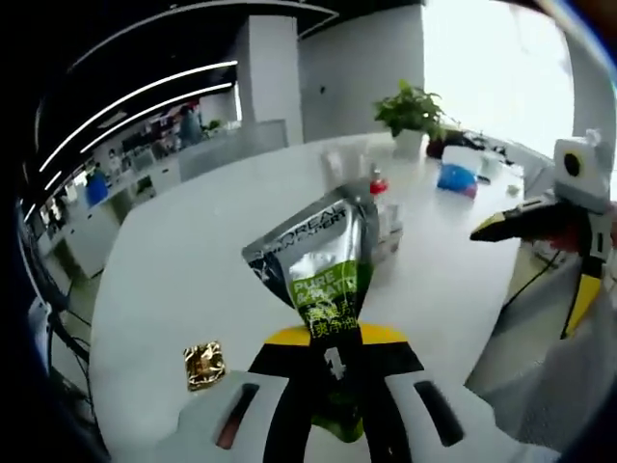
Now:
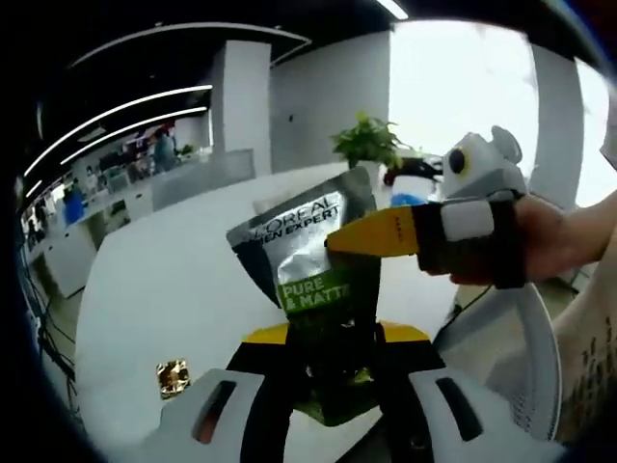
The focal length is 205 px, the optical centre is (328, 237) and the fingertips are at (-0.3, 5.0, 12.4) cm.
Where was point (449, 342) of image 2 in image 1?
[507, 324]
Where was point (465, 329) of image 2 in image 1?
[526, 309]
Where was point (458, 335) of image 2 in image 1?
[518, 316]
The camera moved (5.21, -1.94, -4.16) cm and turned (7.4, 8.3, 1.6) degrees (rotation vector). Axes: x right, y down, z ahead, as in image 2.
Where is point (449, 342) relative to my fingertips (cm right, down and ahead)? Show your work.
Same point in image 1: (507, 324)
Lens distortion: too large to triangulate
Depth by eye ≈ 24.6 cm
Right of the camera ≈ 18.9 cm
Down from the camera ≈ 16.4 cm
Offset = (right, down, depth) - fingertips = (18.9, 16.4, 24.6) - (-0.3, 5.0, 12.4) = (19.2, 11.4, 12.2) cm
If I closed now, would that point be between the fingertips? no
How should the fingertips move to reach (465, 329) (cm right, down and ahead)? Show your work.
Same point in image 1: (526, 309)
Lens distortion: too large to triangulate
Depth by eye ≈ 24.2 cm
Right of the camera ≈ 21.3 cm
Down from the camera ≈ 14.3 cm
Offset = (right, down, depth) - fingertips = (21.3, 14.3, 24.2) - (-0.3, 5.0, 12.4) = (21.6, 9.3, 11.8) cm
If I closed now, would that point be between the fingertips? no
